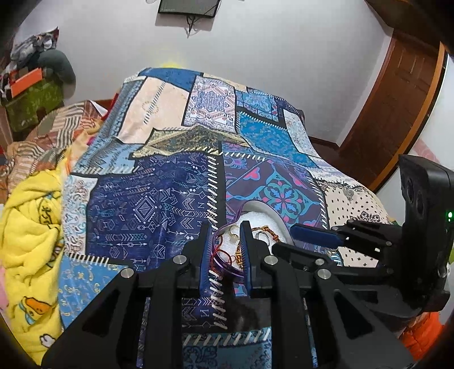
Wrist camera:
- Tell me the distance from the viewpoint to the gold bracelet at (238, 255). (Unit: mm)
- 170 mm
